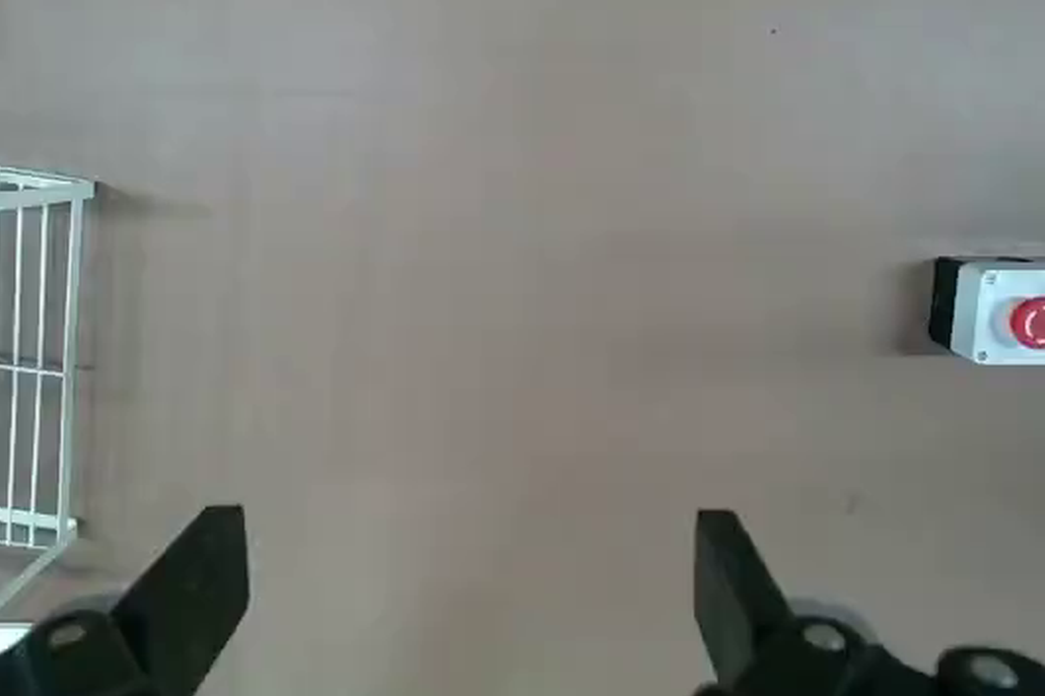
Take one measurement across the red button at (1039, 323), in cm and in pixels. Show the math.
Real span ≈ 3.7 cm
Edges: (1039, 296), (1039, 348)
Span in pixels = 348 - 296 = 52 px
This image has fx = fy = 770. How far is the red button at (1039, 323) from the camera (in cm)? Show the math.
Depth = focal length · real span / span in pixels = 770 · 3.7 / 52 = 54.8 cm
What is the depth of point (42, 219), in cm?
61.5
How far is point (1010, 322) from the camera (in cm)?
54.9
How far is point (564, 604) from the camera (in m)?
0.671
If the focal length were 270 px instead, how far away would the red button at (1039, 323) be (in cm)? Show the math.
Depth = focal length · real span / span in pixels = 270 · 3.7 / 52 = 19.2 cm
